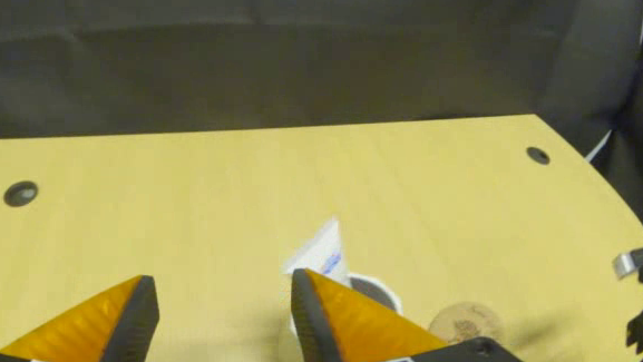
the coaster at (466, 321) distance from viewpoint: 34.4 cm
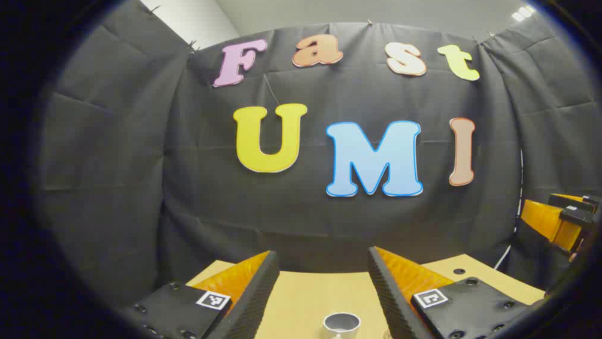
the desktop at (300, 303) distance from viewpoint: 46.7 cm
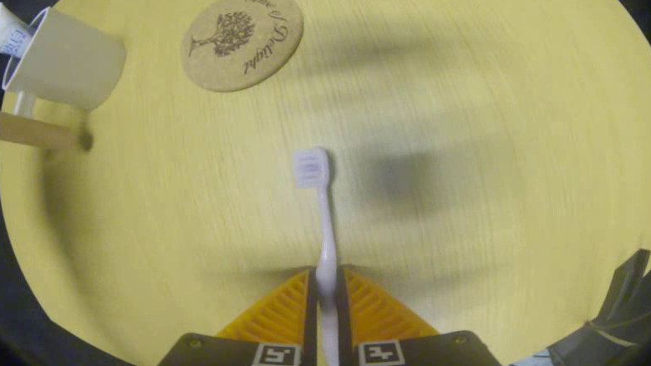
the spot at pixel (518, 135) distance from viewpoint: 15.6 cm
